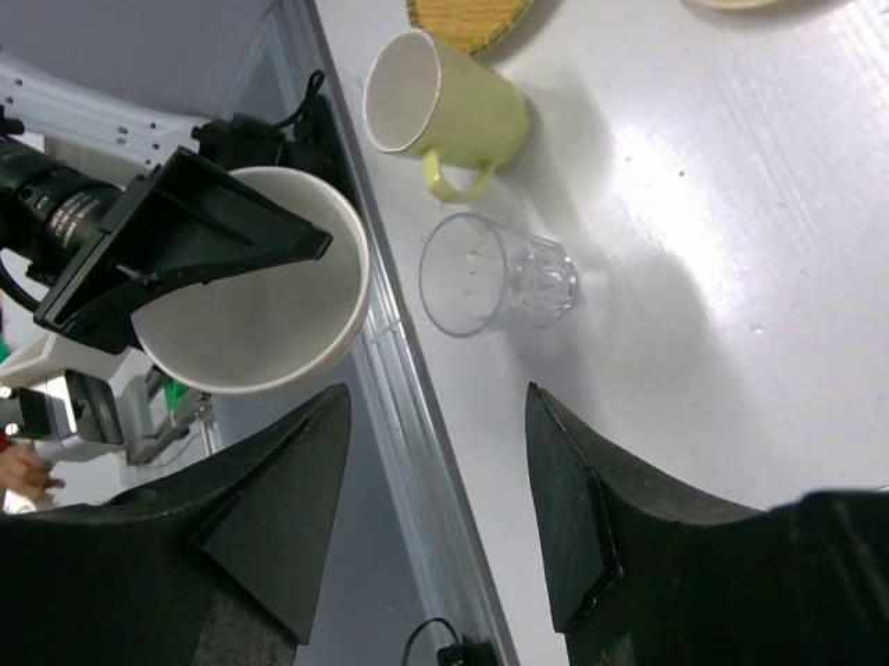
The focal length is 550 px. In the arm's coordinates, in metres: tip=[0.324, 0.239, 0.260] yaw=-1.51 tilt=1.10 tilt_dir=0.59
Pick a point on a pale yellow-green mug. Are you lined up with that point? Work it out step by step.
Pale yellow-green mug: pixel (439, 110)
Going straight down, the gripper lands at: (740, 361)
Gap right in the image ~ -0.147 m
Gap up in the image ~ 0.161 m
Image right, in the arm's axes = (cos(yaw), sin(yaw)) = (cos(-1.51), sin(-1.51)) = (0.061, -0.998)
Image up, in the arm's axes = (-sin(yaw), cos(yaw)) = (0.998, 0.061)
Move = gap right * image right + gap up * image up = -0.147 * (0.061, -0.998) + 0.161 * (0.998, 0.061) = (0.152, 0.157) m
New position = tip + move = (0.324, 0.239) + (0.152, 0.157) = (0.476, 0.396) m
Distance to move = sqrt(0.152**2 + 0.157**2) = 0.219 m
Lined up (within 0.02 m)? 0.219 >= 0.02, so no
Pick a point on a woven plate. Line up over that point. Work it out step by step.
Woven plate: pixel (470, 27)
Going straight down, the gripper lands at: (740, 361)
Gap right in the image ~ -0.206 m
Gap up in the image ~ 0.276 m
Image right, in the arm's axes = (cos(yaw), sin(yaw)) = (cos(-1.51), sin(-1.51)) = (0.061, -0.998)
Image up, in the arm's axes = (-sin(yaw), cos(yaw)) = (0.998, 0.061)
Move = gap right * image right + gap up * image up = -0.206 * (0.061, -0.998) + 0.276 * (0.998, 0.061) = (0.263, 0.222) m
New position = tip + move = (0.324, 0.239) + (0.263, 0.222) = (0.587, 0.461) m
Distance to move = sqrt(0.263**2 + 0.222**2) = 0.344 m
Lined up before the move (within 0.02 m)? 0.344 >= 0.02, so no
